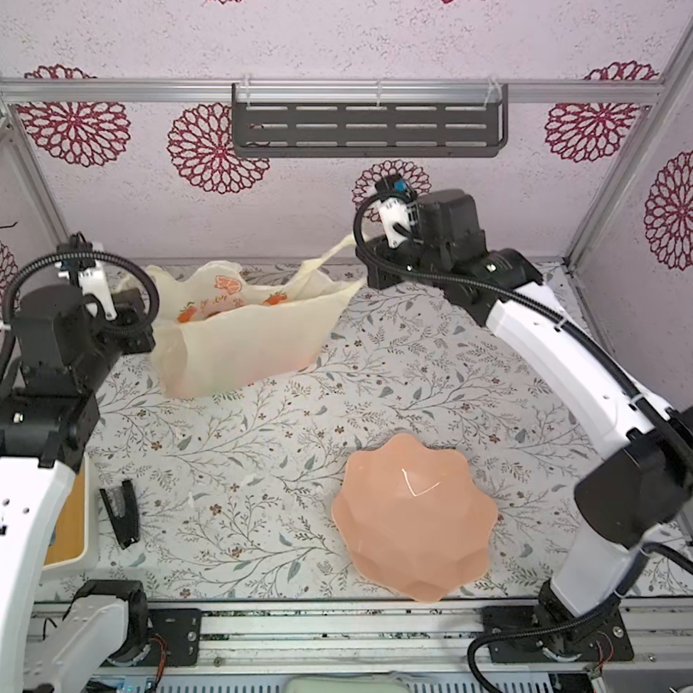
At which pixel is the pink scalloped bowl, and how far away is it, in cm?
(402, 498), 89.1 cm
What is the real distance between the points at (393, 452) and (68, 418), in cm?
56.7
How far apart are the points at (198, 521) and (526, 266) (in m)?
0.639
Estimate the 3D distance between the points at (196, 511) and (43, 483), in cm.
47.1
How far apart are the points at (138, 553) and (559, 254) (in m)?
1.123
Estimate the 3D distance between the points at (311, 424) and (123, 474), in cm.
34.1
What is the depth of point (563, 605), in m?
0.656
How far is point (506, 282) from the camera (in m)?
0.566
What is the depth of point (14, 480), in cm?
44.6
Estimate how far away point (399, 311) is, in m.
1.150
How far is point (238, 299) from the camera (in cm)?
96.0
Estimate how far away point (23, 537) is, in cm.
42.3
